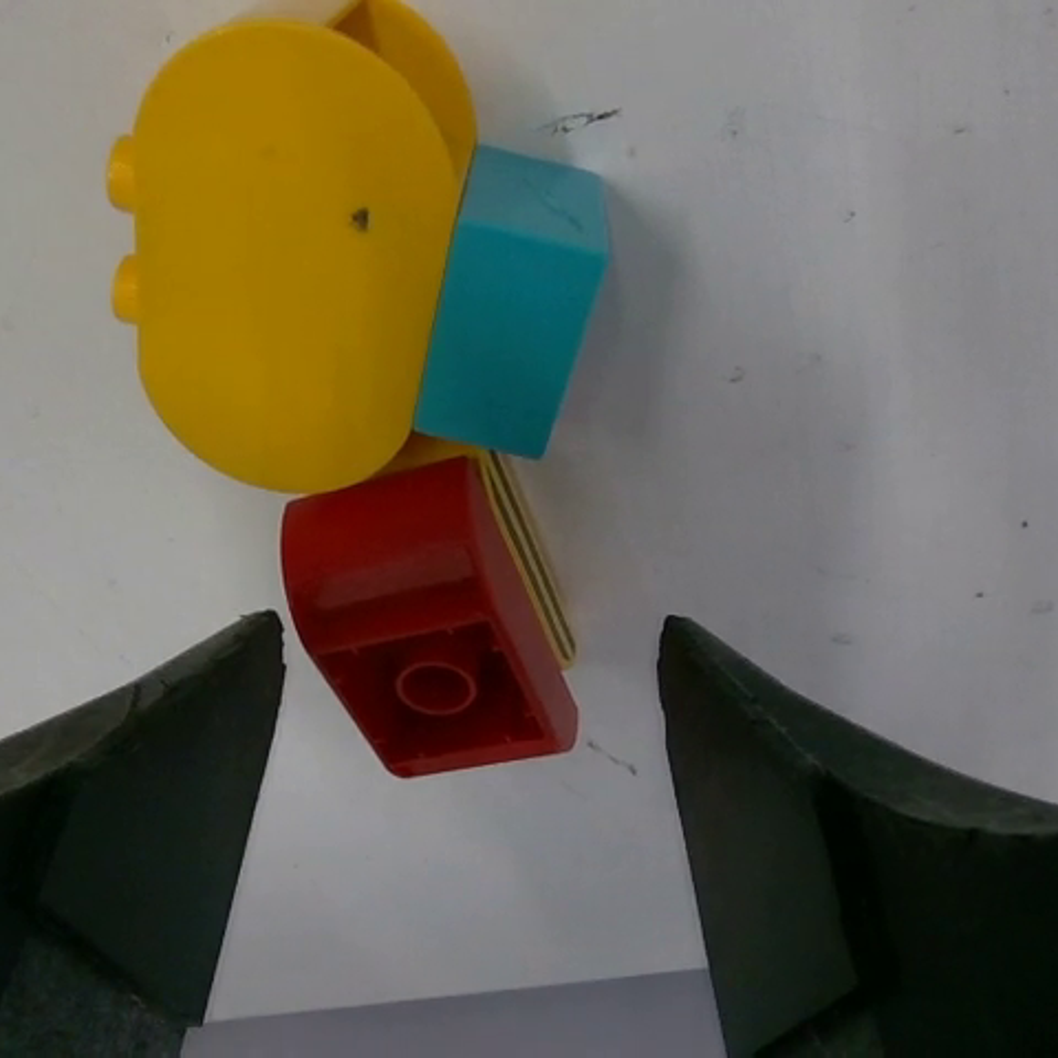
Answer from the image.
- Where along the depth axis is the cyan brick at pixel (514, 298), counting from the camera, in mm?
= 107
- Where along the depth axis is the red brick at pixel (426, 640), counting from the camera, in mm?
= 136
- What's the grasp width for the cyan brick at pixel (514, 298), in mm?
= 18
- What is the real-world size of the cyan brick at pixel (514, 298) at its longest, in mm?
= 42
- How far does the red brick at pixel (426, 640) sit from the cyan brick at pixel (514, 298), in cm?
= 6
